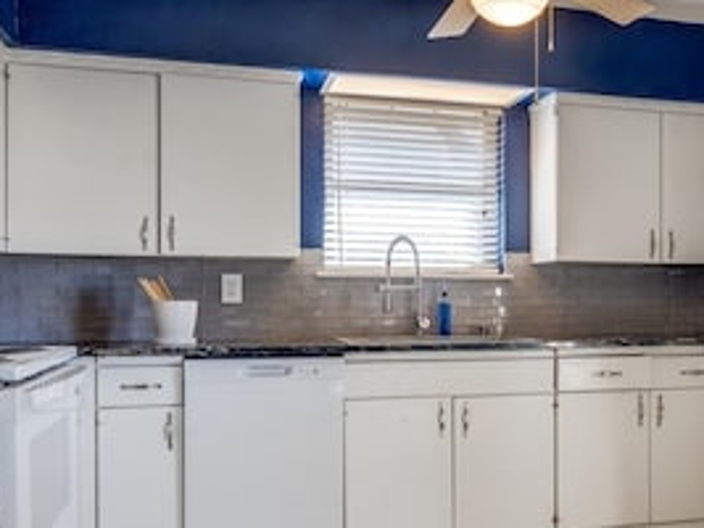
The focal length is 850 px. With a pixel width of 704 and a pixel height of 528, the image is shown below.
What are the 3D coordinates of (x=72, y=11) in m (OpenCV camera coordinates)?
(-1.14, -1.04, 3.74)

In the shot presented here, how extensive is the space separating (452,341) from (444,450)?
478 mm

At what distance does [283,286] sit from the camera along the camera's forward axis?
4055mm

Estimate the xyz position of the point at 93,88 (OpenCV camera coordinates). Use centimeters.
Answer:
(-103, -71, 364)

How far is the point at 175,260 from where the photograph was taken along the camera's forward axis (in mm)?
3959

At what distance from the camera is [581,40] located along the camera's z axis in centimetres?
415

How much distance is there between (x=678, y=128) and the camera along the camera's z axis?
13.5 feet

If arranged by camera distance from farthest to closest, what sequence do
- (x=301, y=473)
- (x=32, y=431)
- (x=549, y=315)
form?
(x=549, y=315), (x=301, y=473), (x=32, y=431)

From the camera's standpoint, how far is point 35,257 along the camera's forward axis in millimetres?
3851

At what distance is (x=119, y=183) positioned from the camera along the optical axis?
3.65 m

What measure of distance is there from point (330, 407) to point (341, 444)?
0.16 m

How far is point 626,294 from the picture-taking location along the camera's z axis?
4.37 meters

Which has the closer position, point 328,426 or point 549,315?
point 328,426

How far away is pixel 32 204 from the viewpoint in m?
3.58

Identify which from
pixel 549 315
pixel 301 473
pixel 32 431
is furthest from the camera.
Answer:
pixel 549 315

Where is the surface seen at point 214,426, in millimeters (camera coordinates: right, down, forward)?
(-528, 645, 3430)

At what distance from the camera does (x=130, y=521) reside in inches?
133

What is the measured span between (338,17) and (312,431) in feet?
6.10

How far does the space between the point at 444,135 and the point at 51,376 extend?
8.09ft

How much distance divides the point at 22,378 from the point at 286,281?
6.51 feet

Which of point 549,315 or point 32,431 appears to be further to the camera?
point 549,315

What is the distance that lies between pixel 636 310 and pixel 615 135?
0.96 m
